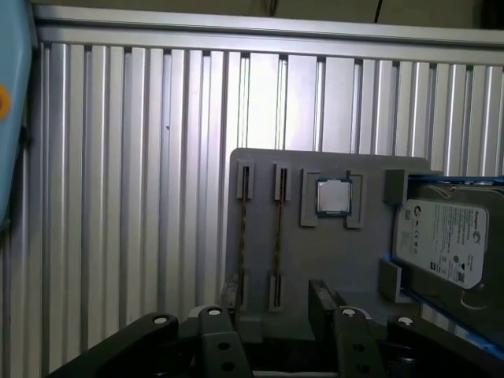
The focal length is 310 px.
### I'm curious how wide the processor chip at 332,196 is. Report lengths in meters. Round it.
Roughly 0.03 meters.

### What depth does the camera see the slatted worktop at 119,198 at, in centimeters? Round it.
Roughly 32 centimeters.

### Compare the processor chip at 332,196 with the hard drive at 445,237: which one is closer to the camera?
The hard drive.

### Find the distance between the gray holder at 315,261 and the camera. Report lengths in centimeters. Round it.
Roughly 32 centimeters.

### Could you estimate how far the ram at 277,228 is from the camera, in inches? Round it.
Roughly 13 inches.

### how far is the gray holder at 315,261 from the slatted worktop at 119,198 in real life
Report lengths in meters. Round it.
Roughly 0.21 meters.

